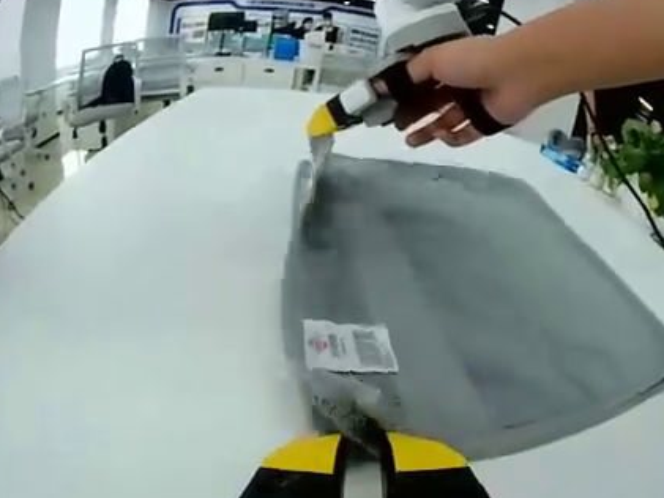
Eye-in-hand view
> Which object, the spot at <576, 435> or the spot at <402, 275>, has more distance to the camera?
The spot at <402, 275>
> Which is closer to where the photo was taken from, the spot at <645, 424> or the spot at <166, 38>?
The spot at <645, 424>
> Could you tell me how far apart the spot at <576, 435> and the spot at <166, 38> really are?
~304 cm
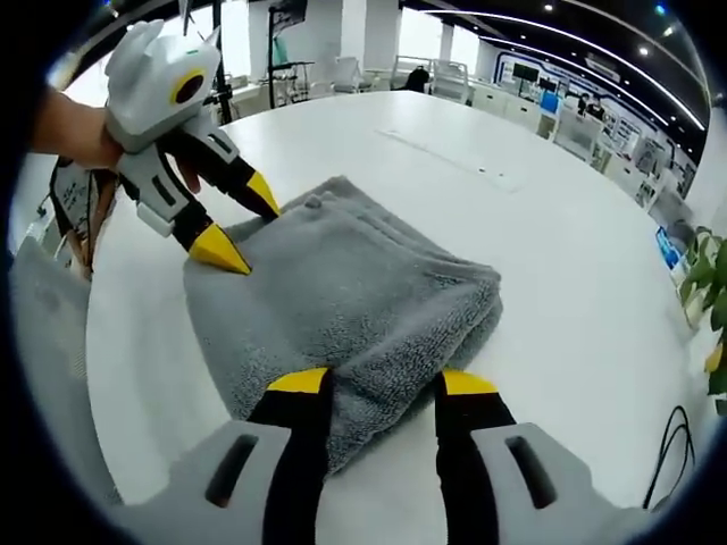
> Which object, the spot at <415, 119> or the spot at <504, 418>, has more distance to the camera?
The spot at <415, 119>
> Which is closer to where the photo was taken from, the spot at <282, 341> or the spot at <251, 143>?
The spot at <282, 341>
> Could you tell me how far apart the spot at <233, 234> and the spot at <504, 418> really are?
~24 cm
